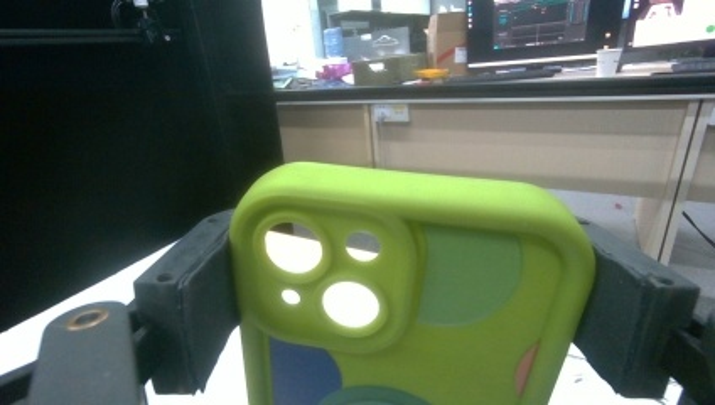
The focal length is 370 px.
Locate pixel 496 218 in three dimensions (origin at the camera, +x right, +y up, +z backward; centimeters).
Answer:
(2.8, -0.3, -7.2)

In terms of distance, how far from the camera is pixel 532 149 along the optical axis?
146.8cm

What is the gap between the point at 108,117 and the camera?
1163 millimetres

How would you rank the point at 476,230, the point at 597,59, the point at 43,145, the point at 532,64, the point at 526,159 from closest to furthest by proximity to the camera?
the point at 476,230 < the point at 43,145 < the point at 597,59 < the point at 526,159 < the point at 532,64

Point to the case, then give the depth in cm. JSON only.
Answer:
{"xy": [405, 286], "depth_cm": 7.9}

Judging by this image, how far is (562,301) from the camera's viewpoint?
0.077 metres

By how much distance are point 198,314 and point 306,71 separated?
2.242 metres

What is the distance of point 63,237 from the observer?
102.9 cm

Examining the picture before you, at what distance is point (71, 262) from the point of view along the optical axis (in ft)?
3.446

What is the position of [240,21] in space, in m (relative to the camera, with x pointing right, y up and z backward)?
(-0.425, 0.669, -1.329)

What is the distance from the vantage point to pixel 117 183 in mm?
1183

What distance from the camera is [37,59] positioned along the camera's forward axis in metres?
0.990

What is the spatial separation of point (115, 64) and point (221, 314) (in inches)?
56.35

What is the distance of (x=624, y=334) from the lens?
0.231ft

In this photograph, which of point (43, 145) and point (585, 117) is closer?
point (43, 145)

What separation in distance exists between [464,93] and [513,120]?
54.2 centimetres

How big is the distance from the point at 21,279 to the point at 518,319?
1.255 meters

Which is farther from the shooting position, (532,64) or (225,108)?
(532,64)
